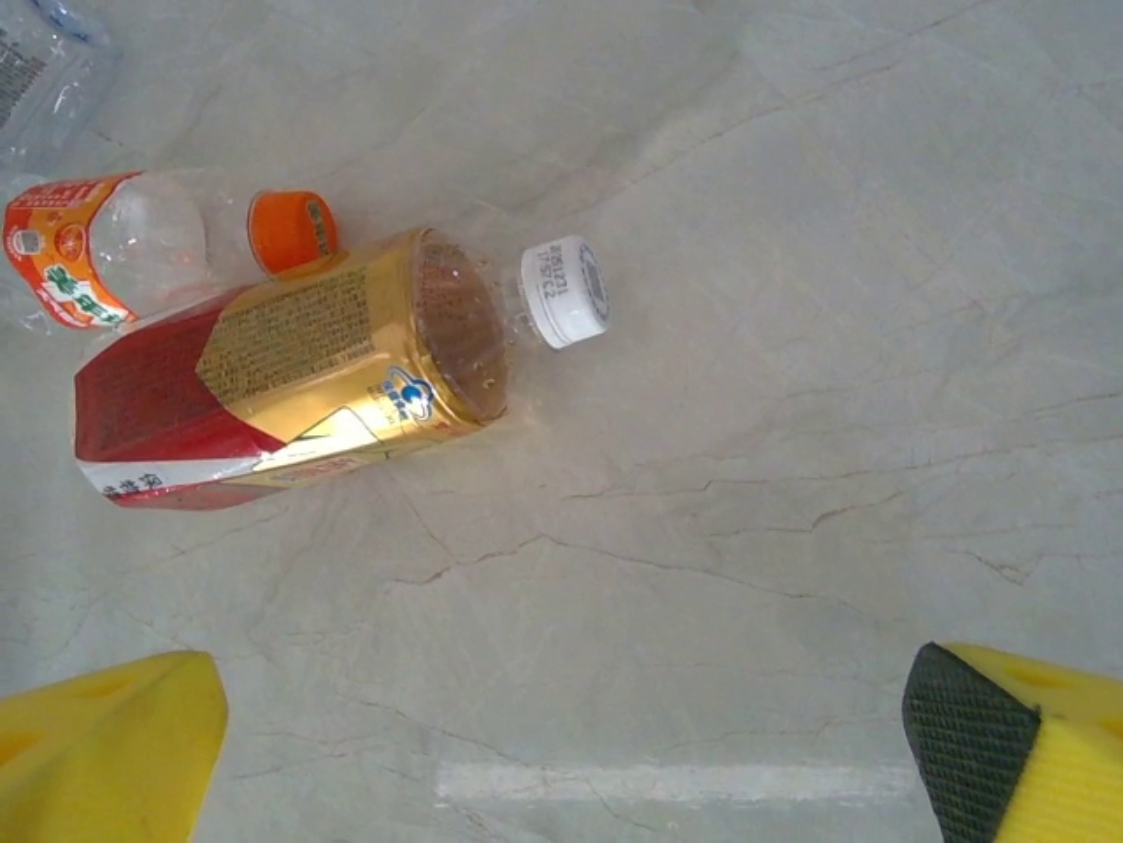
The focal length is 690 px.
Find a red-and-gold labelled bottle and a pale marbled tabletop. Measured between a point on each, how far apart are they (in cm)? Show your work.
Red-and-gold labelled bottle: at (290, 387), depth ≈ 20.0 cm
Pale marbled tabletop: at (790, 439), depth ≈ 21.7 cm
Difference across the image ≈ 15.2 cm
Depth difference = 21.7 − 20.0 = 1.7 cm
Straight-line distance = √(difference across the image² + depth difference²) = √(15.2² + 1.7²) = 15.3 cm
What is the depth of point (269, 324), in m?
0.205
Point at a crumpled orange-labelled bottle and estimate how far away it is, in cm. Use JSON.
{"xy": [97, 246], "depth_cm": 24.1}
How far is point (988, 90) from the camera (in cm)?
19.7
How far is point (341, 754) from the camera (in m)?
0.274
